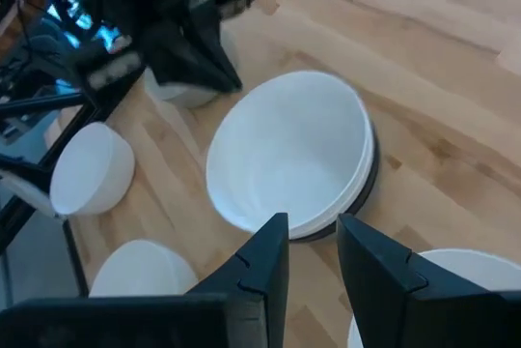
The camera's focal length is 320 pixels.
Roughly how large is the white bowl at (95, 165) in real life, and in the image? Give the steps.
Real span ≈ 14.3 cm
Edges: (73, 214), (114, 131)
Span in the image = √((114 - 73)² + (214 - 131)²) = 93 px
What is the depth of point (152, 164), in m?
0.524
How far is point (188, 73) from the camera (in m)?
0.271
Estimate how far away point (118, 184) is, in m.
0.506
